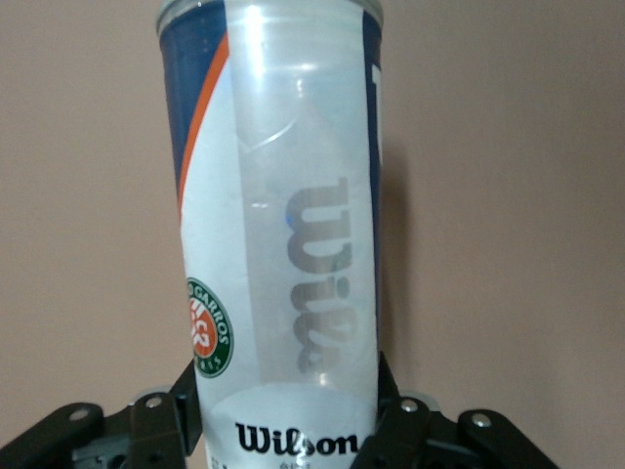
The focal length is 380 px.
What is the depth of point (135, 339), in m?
0.242
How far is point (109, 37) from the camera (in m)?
0.236
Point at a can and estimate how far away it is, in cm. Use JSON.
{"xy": [271, 80], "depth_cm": 10.1}
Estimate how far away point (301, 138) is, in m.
0.103
